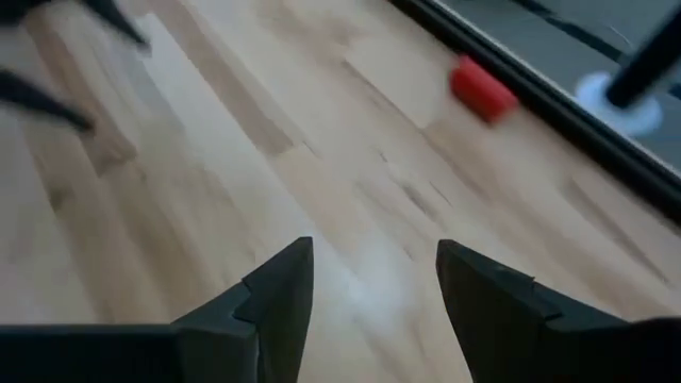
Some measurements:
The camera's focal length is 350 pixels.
Figure out the distance from the fingertips to the lone red block at <483, 87>.
(A) 12.4 cm (B) 5.7 cm (C) 26.8 cm
(C)

